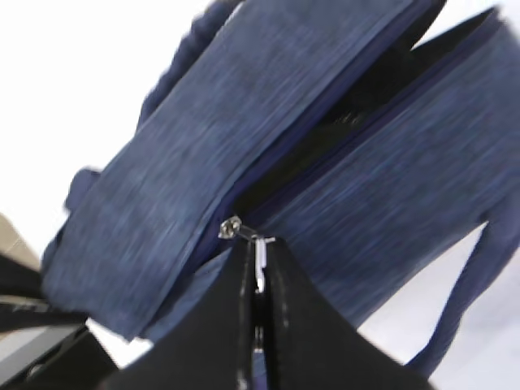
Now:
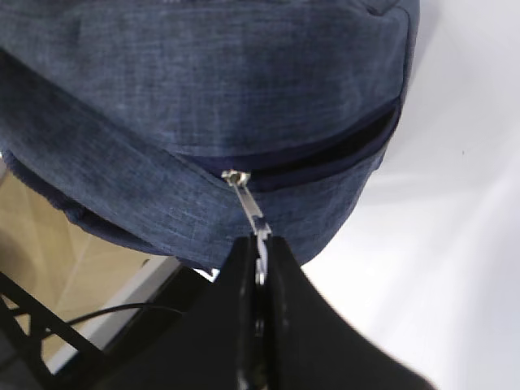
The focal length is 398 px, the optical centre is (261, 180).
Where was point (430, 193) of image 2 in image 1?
hidden
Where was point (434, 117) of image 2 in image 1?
[413, 299]
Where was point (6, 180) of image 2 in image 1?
out of view
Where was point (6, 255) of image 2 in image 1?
out of view
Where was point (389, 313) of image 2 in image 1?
out of view
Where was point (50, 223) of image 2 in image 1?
out of view
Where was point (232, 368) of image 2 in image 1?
on the gripper
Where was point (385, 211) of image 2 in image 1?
hidden
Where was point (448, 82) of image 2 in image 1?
[433, 272]
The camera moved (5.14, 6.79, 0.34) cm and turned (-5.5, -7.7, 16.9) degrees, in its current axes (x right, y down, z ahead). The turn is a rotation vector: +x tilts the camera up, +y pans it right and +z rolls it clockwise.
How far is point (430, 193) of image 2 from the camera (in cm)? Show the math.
Same point in image 1: hidden, so can't triangulate
Estimated depth ≈ 30.8 cm
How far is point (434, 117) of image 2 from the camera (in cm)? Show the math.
Same point in image 1: (413, 299)
Lens distortion: small
Without the rotation = (413, 299) rotated by (5.5, 7.7, -16.9) degrees = (498, 206)
Parallax in y = 206 - 117 = 89 px
Pixels from centre = 206 - 180 = 26 px
Depth = (focal length * move down - pixels from centre * move ahead) / parallax = (398 * 6.79 - 26 * 0.34) / 89 = (2702.42 - 8.84) / 89 = 2693.58 / 89 = 30.3 cm
